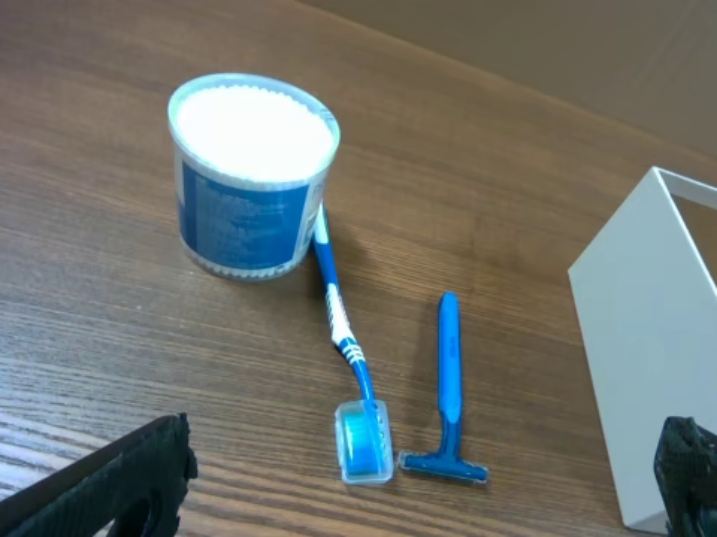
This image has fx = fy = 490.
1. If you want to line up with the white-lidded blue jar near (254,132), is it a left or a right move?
left
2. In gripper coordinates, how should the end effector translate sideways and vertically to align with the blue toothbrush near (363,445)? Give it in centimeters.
left 2.9; down 9.9
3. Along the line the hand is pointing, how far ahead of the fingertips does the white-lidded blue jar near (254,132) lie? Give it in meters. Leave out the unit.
0.168
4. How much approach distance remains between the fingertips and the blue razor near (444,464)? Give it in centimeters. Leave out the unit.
9.6
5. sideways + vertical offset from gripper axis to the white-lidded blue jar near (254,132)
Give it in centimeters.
left 8.3; up 2.9
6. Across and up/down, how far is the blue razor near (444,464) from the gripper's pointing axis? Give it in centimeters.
right 0.9; down 11.3
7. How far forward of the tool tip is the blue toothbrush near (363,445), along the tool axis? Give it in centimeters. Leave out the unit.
9.4
